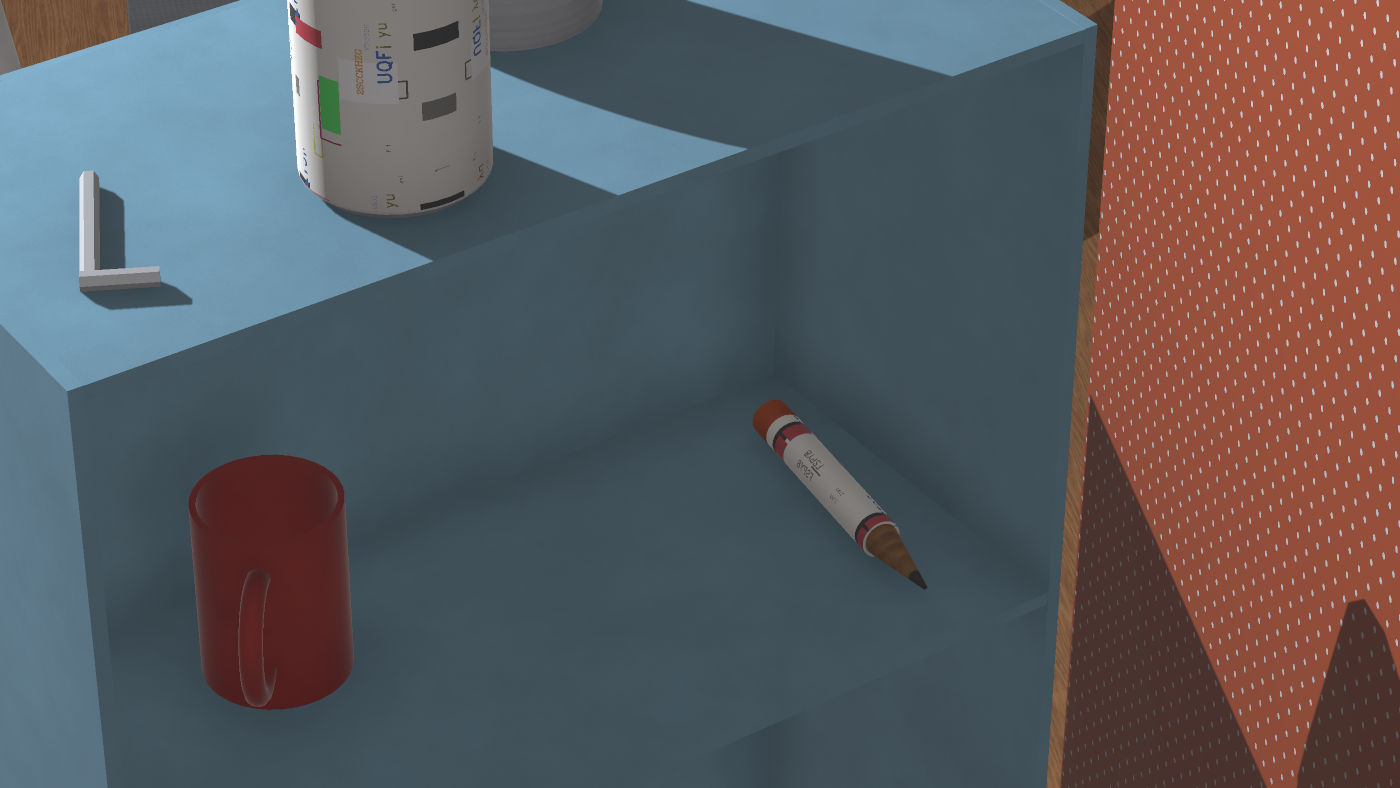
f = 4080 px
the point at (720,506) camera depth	1.86 m
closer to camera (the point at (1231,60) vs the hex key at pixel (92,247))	The hex key at pixel (92,247)
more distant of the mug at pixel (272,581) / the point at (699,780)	The point at (699,780)
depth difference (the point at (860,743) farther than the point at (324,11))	0.52 m
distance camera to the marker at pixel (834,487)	1.84 m
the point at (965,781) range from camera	1.92 m
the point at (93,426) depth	1.72 m
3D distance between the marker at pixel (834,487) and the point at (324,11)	0.45 m
